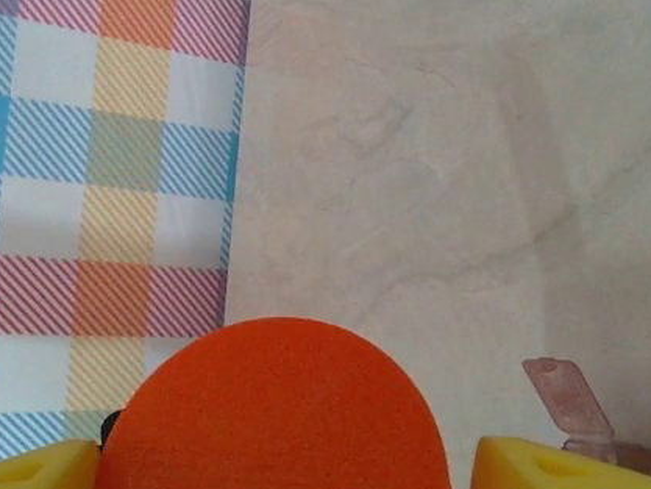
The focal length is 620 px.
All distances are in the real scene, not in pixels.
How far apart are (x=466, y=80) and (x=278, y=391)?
330mm

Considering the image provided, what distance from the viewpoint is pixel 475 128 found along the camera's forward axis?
0.376 m

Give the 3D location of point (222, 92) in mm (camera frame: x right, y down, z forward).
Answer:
(-131, -193, 771)

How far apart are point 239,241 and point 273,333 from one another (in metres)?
0.591

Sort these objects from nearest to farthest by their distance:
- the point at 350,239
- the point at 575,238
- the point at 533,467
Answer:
1. the point at 533,467
2. the point at 575,238
3. the point at 350,239

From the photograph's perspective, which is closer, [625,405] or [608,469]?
[608,469]

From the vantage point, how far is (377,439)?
0.299 feet

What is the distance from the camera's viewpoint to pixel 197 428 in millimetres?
92

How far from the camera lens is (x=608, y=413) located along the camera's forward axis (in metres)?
0.287

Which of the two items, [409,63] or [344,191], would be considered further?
[344,191]

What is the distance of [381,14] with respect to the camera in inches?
18.63

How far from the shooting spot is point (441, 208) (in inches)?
15.63

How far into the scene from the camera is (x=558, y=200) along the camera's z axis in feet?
1.049

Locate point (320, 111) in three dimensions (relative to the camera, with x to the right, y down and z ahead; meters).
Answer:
(-0.005, -0.118, 0.546)

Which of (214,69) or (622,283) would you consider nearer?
(622,283)

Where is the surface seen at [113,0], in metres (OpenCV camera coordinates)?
(-0.249, -0.286, 0.698)

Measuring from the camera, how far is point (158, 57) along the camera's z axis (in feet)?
2.386

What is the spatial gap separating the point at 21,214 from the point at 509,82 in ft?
1.761

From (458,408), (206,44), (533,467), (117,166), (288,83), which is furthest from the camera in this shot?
(206,44)

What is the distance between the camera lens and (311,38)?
1.882 feet

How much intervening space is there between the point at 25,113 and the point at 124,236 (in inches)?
6.92

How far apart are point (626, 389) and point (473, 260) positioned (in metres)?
0.114

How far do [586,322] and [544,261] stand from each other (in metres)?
0.039
